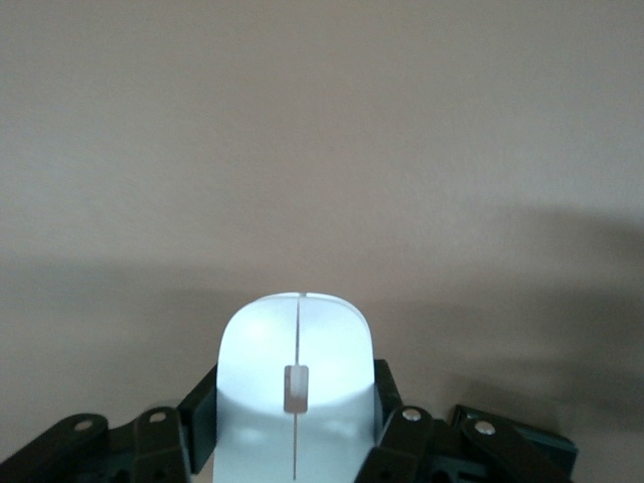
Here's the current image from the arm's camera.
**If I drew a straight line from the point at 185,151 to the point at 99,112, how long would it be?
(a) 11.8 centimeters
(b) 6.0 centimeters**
b

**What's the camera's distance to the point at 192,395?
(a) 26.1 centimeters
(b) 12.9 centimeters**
b

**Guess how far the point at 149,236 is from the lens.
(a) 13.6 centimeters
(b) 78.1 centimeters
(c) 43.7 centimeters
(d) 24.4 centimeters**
d

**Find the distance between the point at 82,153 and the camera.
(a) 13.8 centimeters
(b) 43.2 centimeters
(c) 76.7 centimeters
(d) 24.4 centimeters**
d

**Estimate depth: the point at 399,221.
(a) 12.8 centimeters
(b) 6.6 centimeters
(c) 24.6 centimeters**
c

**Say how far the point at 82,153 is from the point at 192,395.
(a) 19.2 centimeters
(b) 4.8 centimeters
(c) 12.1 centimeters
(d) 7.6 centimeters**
a

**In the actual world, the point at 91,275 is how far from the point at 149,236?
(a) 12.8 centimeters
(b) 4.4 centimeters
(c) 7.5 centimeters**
b

